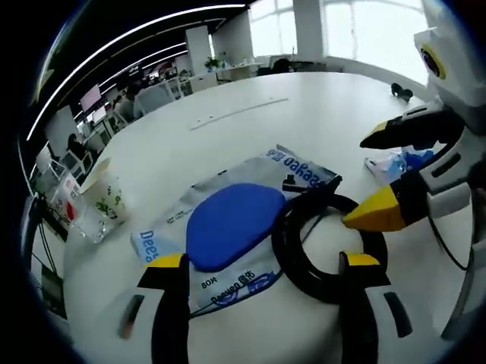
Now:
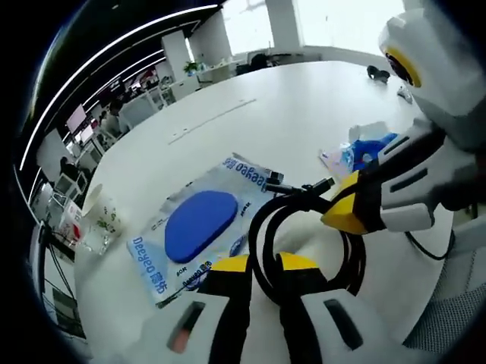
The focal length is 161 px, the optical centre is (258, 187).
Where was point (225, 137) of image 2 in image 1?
[260, 130]
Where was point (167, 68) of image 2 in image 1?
[187, 62]
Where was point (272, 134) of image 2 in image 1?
[313, 134]
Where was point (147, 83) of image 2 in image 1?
[165, 74]
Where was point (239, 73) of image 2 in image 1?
[261, 74]
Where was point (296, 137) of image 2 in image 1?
[338, 141]
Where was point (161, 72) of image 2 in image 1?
[180, 65]
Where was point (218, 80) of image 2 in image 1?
[238, 79]
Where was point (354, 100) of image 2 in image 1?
[384, 114]
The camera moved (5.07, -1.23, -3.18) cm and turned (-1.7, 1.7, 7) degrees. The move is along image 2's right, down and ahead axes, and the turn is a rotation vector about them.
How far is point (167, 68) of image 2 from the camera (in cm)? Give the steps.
Match in image 1: (187, 62)
Lens distortion: too large to triangulate
Depth ≈ 374.0 cm
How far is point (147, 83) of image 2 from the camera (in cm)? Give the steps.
Match in image 1: (165, 74)
Lens distortion: too large to triangulate
Depth ≈ 372.2 cm
